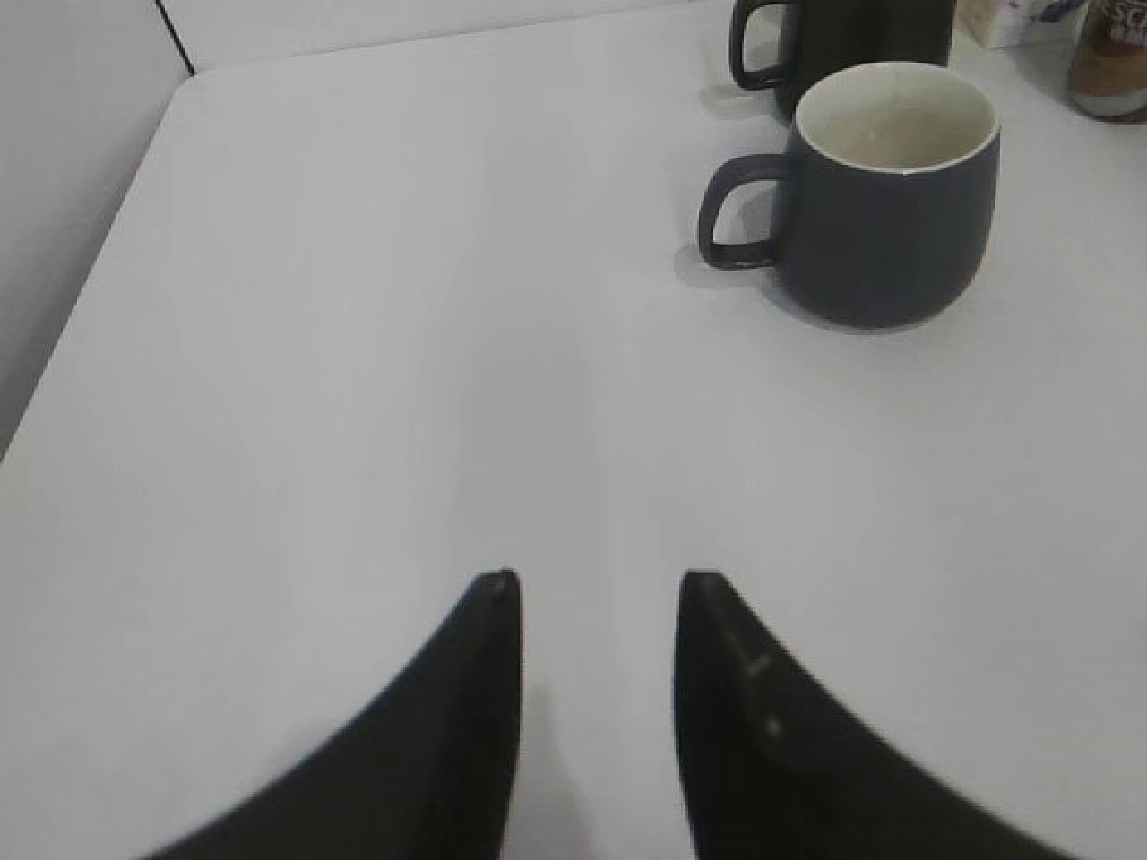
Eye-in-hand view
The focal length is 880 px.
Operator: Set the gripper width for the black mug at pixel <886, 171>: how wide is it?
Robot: 8.7 cm.
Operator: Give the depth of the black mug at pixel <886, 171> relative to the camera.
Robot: 32.9 cm.
